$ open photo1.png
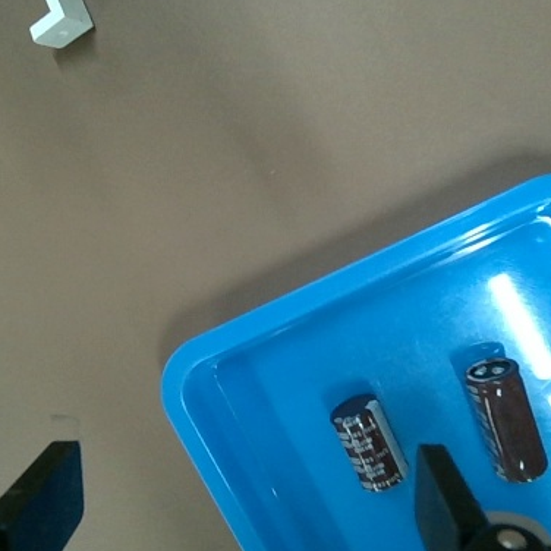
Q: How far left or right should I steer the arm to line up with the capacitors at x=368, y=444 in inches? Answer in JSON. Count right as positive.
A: {"right_in": 2.2}
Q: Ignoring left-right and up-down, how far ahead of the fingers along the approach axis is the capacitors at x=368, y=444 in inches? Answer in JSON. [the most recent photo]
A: {"result_in": 5.5}
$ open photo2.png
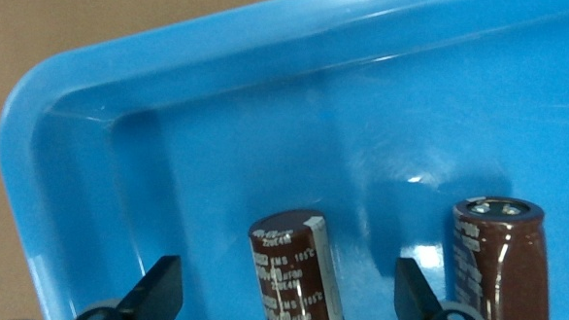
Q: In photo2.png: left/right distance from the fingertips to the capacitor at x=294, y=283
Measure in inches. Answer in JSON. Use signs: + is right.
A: {"right_in": 0.2}
